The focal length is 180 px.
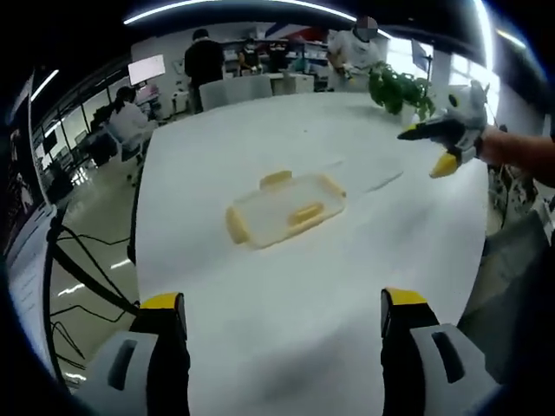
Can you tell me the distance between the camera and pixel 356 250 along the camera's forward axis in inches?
9.53

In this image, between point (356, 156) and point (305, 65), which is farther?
point (305, 65)

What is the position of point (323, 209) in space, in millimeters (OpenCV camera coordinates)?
(59, 1, 269)

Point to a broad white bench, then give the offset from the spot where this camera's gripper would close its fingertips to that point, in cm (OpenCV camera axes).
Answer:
(286, 295), offset (0.7, 5.2, 7.7)

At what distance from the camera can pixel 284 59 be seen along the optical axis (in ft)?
11.07

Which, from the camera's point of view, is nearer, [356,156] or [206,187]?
[206,187]

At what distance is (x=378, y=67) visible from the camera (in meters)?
0.62

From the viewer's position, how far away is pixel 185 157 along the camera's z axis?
448 millimetres

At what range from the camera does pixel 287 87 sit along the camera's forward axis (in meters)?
2.70

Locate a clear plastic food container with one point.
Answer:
(284,209)

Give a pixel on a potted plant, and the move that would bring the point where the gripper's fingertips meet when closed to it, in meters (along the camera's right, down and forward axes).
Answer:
[395, 87], offset (0.498, -0.588, 0.444)

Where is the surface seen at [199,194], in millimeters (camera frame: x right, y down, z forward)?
(-162, -27, 333)

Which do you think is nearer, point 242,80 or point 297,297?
point 297,297

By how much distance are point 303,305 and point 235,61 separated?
16.766 feet

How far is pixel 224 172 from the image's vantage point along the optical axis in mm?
382

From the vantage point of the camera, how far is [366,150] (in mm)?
455

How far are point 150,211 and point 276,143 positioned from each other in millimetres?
352

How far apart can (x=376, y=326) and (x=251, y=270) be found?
17.4 cm

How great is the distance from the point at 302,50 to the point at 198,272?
485.9cm

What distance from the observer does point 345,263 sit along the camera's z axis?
0.753ft
